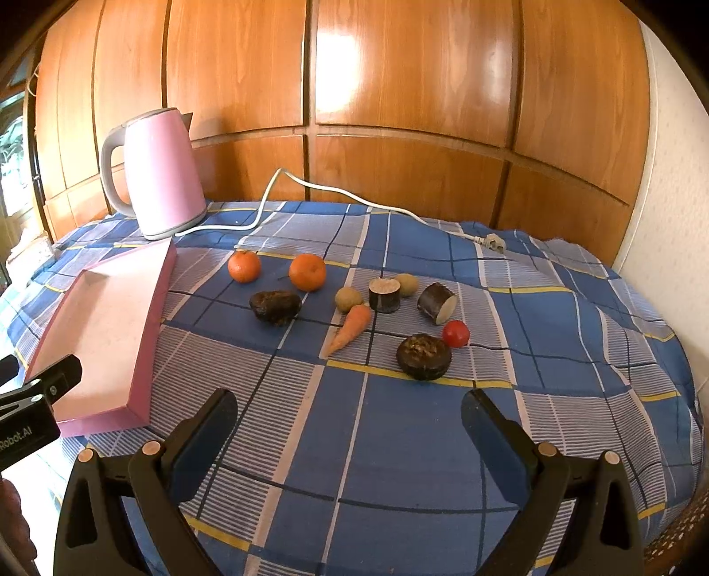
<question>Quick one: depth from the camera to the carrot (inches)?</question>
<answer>roughly 9.4 inches</answer>
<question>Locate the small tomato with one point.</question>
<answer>(455, 333)</answer>
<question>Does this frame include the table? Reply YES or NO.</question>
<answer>YES</answer>
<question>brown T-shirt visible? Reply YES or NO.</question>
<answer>NO</answer>
